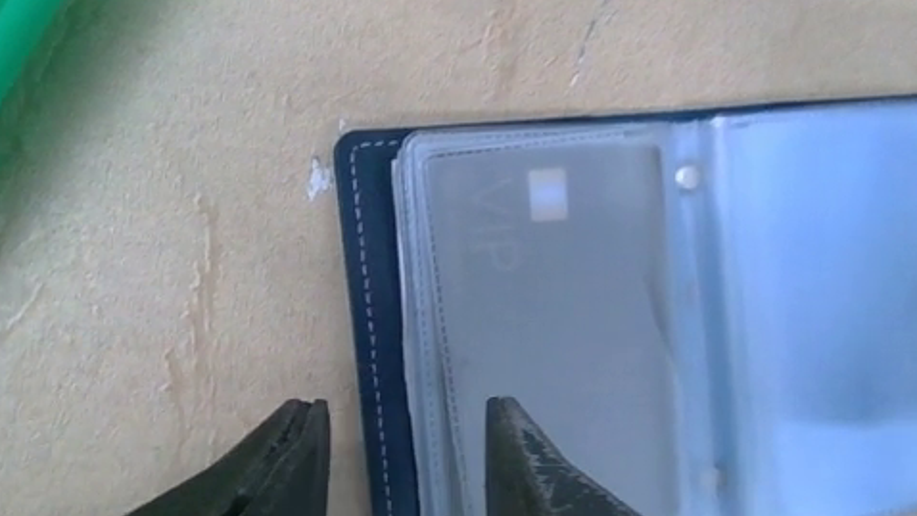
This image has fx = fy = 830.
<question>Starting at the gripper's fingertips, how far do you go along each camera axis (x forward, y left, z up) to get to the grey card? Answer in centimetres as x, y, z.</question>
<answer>[2.9, -2.8, 1.4]</answer>
